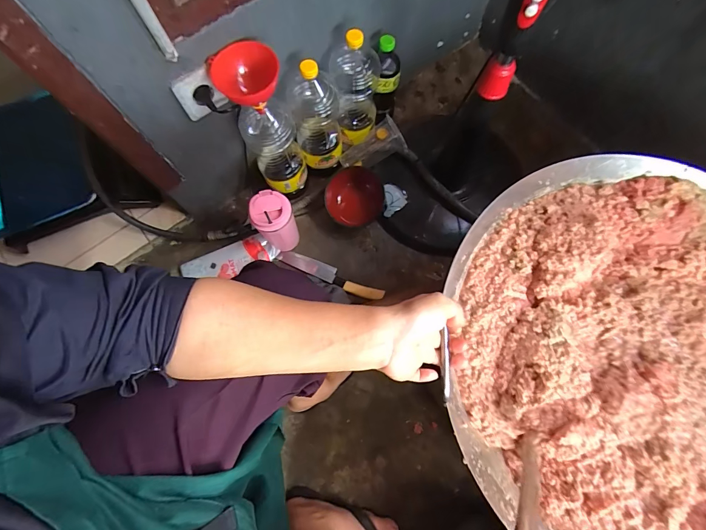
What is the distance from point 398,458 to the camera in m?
0.706

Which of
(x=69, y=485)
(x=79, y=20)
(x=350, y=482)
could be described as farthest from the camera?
(x=350, y=482)

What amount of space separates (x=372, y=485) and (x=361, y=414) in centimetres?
13.6

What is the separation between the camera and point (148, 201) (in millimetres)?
787

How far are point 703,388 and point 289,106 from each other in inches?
32.71

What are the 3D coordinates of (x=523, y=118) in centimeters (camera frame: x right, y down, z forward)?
(45.7, -39.1, 90.8)

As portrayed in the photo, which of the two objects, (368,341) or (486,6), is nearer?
(368,341)

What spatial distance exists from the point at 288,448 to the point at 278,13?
0.821 meters

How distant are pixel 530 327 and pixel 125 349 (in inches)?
19.14

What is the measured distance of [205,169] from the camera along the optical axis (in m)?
0.756

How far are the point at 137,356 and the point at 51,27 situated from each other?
422mm

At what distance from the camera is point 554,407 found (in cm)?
46.5

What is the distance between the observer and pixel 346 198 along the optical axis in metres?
0.820

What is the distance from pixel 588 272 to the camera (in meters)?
0.507

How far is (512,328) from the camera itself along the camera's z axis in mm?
497

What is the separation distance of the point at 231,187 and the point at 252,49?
351mm

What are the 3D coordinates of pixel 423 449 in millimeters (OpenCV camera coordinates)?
(146, 387, 710)

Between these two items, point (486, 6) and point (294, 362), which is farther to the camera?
point (486, 6)

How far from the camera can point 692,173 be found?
0.526 metres

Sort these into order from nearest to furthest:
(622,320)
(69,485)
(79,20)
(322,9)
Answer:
(69,485)
(79,20)
(622,320)
(322,9)

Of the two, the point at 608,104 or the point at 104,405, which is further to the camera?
the point at 608,104

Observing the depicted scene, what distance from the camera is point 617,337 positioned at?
1.619 feet

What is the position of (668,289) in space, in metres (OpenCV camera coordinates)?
(0.472, 0.037, 0.508)
